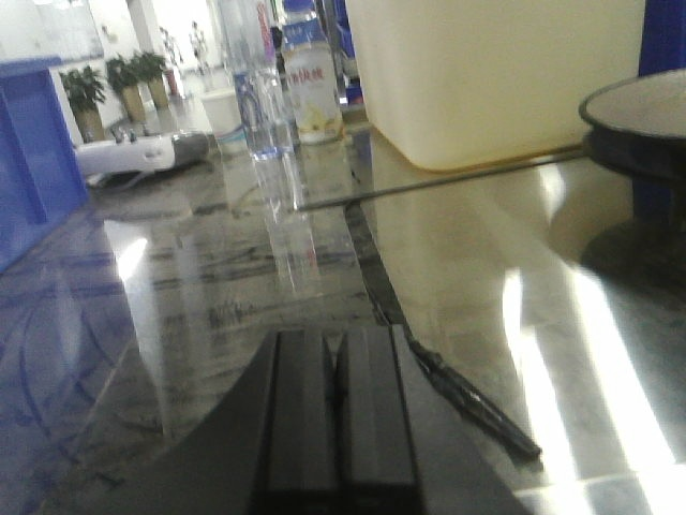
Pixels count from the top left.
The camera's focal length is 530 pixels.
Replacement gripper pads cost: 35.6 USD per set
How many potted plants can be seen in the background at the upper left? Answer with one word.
Three
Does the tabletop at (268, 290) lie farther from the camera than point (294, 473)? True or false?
true
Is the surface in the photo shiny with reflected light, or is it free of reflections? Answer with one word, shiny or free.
Shiny
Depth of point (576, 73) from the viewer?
47.7 cm
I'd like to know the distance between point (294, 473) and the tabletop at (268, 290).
27.8 cm
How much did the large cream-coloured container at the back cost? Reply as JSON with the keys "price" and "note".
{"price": null, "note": "The photo can't show what the container cost."}
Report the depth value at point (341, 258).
37.6 cm
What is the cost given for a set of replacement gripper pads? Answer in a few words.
35.6 USD per set
